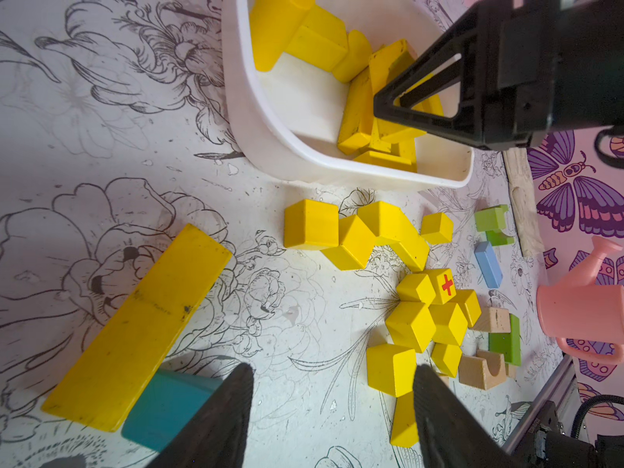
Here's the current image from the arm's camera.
The end effector points straight at the teal block after shifting 86 mm left and 46 mm down.
Looking through the camera, the teal block is about 133 mm away.
The side-to-side move that centers the gripper on the red-cross cube is 112 mm right.
